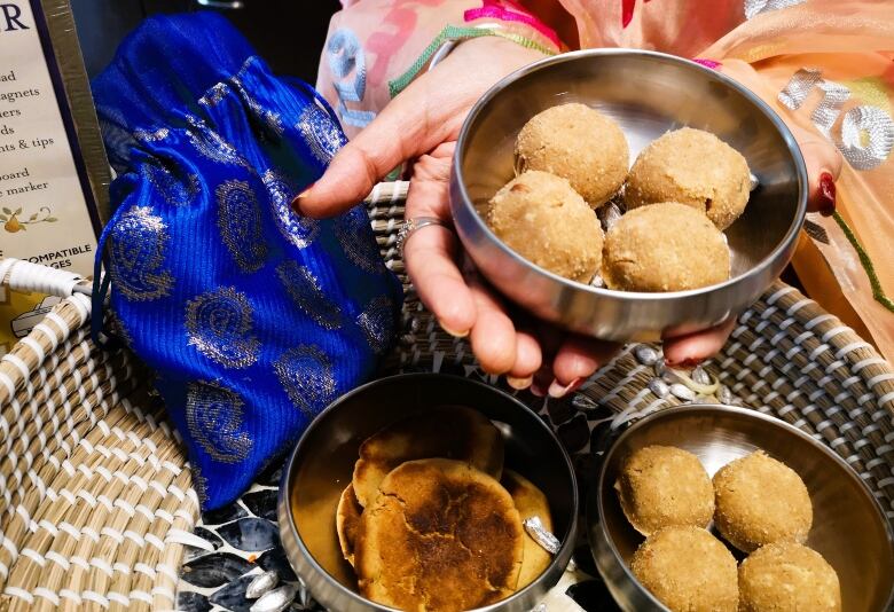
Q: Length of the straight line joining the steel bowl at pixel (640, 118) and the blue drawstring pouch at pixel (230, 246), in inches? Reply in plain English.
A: Around 6.8 inches, point to point.
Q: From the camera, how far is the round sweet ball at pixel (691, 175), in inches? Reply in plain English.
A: Maybe 16.5 inches.
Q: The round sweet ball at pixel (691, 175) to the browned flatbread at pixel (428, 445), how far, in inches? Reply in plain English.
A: Around 5.9 inches, point to point.
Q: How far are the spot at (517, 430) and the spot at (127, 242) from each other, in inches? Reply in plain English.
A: It's about 6.9 inches.
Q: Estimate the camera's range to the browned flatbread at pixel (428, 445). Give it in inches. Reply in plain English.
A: 18.3 inches, roughly.
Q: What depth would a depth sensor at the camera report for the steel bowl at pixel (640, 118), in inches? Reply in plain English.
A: 18.4 inches, roughly.
